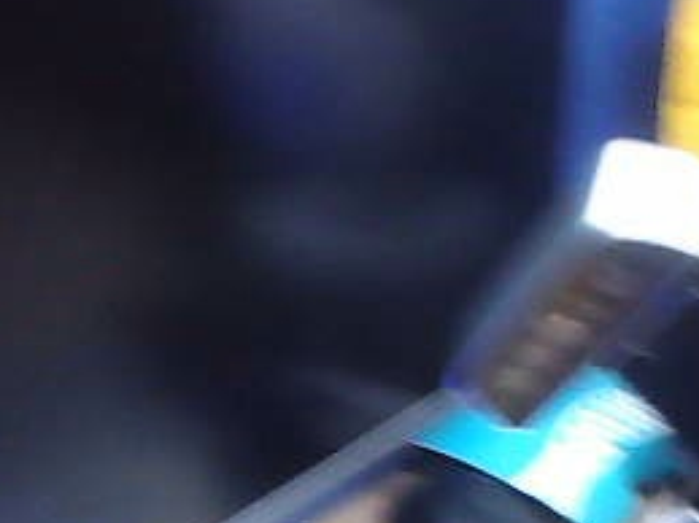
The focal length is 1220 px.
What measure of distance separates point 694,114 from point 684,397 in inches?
21.74

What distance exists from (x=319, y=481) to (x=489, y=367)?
11.00 inches

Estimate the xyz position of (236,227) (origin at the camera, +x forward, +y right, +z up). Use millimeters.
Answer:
(451, -39, 11)

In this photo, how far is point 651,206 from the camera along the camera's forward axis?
0.231 m

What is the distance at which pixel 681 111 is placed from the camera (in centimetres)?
78.5

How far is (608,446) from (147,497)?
0.361m

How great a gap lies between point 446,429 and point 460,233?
0.818 feet

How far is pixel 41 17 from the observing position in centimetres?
37.2

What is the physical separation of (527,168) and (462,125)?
0.194ft

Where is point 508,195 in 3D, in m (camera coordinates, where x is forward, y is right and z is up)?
(0.572, 0.073, 0.031)

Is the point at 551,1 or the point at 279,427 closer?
the point at 279,427

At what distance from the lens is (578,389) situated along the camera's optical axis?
10.42 inches

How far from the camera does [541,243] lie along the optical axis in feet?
0.826

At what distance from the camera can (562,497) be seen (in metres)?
0.713

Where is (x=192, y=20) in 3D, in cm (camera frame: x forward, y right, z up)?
(41.0, -4.7, 7.4)

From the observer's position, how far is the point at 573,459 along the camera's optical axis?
2.394 feet

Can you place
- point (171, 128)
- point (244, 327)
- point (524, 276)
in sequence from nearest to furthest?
point (524, 276) → point (171, 128) → point (244, 327)

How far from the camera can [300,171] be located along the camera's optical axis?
0.465 meters

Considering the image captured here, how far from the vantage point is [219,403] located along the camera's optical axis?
471 millimetres

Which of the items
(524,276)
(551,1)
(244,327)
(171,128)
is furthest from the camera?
(551,1)

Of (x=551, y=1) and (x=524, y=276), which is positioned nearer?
(x=524, y=276)

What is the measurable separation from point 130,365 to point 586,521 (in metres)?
0.365

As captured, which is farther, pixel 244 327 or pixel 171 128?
pixel 244 327
